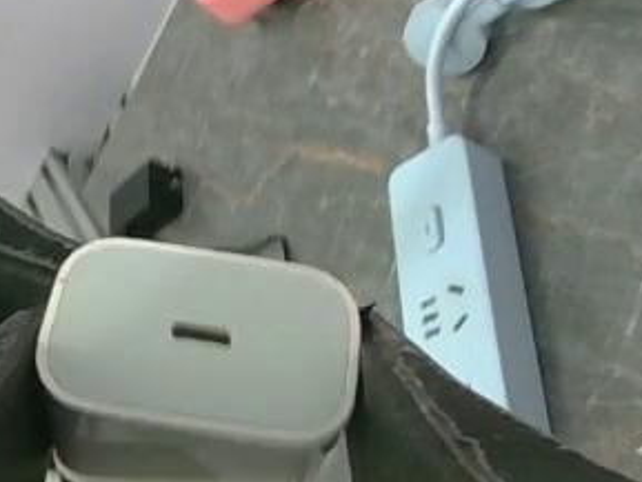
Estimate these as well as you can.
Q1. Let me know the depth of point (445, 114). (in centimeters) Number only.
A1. 44.9

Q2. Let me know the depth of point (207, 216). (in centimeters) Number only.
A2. 58.2

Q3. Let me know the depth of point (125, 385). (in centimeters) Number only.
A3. 12.3

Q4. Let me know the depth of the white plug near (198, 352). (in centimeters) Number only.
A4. 12.7

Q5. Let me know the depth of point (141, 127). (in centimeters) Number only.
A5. 67.9

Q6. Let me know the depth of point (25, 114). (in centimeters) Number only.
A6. 76.3

